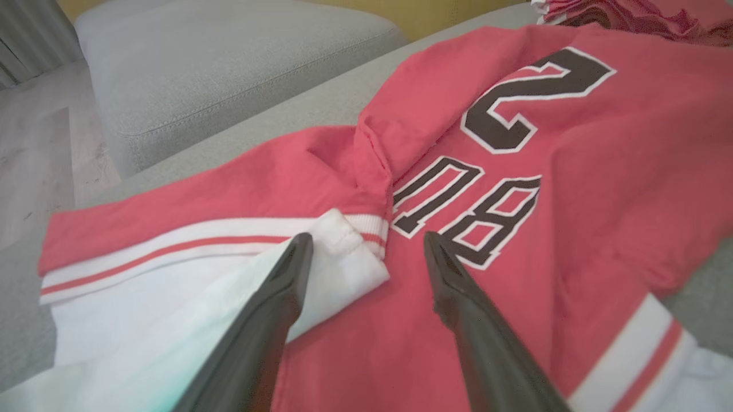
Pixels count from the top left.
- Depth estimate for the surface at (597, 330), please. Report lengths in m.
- It's 0.090 m away.
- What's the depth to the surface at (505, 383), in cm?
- The surface at (505, 383) sits about 5.9 cm away.
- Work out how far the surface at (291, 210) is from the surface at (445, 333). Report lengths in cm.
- Looks like 7.9 cm.
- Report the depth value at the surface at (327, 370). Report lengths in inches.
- Somewhere near 3.7 in.
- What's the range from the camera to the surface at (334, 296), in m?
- Estimated at 0.102 m.
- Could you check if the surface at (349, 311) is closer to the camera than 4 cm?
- no
